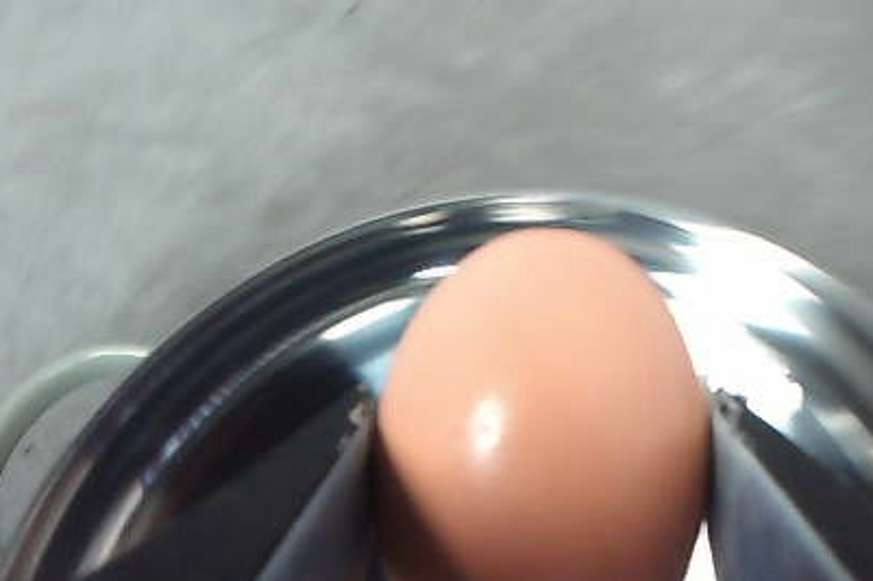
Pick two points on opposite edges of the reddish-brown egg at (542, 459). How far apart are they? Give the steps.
Real span: about 3.7 cm
Endpoints: (389, 471), (706, 448)
Span in the image = sqrt((706 - 389)^2 + (471 - 448)^2) = 318 px
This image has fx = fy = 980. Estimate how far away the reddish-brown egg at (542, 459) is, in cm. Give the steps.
Distance from the camera = focal length * real span / span in the image = 980 * 3.7 / 318 = 11.4 cm
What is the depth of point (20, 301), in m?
0.431
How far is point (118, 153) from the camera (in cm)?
47.0
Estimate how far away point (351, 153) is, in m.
0.452
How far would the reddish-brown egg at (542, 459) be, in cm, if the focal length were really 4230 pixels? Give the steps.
Distance from the camera = focal length * real span / span in the image = 4230 * 3.7 / 318 = 49.2 cm
